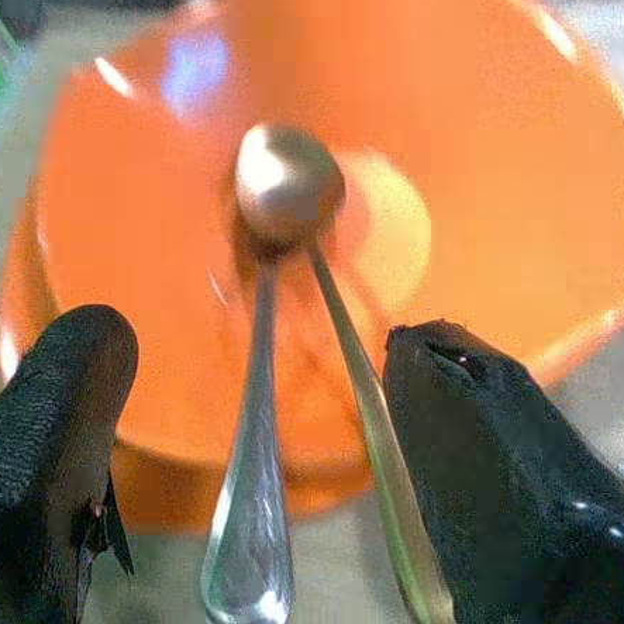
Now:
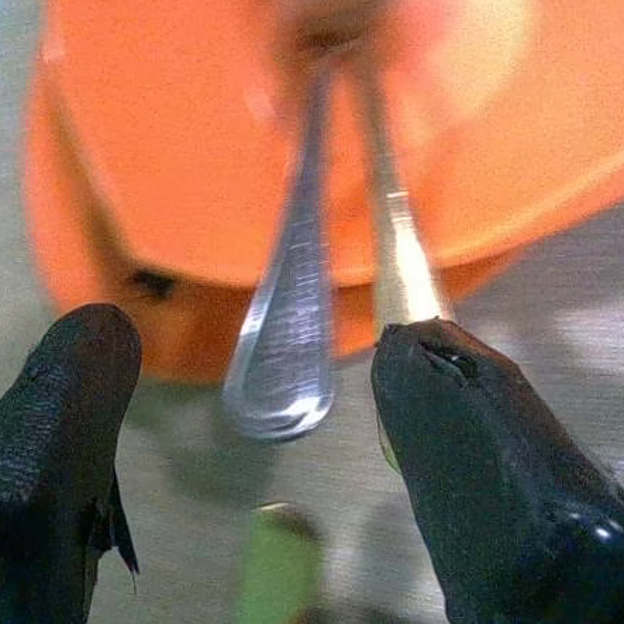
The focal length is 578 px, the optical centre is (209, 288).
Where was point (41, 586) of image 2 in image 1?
on the gripper
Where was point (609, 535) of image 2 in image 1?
on the gripper
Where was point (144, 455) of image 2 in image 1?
hidden
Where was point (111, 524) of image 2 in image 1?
on the gripper
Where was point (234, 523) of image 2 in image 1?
out of view
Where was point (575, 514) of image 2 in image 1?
on the gripper
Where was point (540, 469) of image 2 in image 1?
on the gripper
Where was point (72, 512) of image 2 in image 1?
on the gripper
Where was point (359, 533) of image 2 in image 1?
out of view
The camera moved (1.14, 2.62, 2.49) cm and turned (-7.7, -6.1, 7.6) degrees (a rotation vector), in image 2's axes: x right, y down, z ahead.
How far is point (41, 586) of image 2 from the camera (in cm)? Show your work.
Match in image 1: it moves with the camera, so can't triangulate
Depth ≈ 6.3 cm
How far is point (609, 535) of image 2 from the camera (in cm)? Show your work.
Match in image 1: it moves with the camera, so can't triangulate
Depth ≈ 5.5 cm
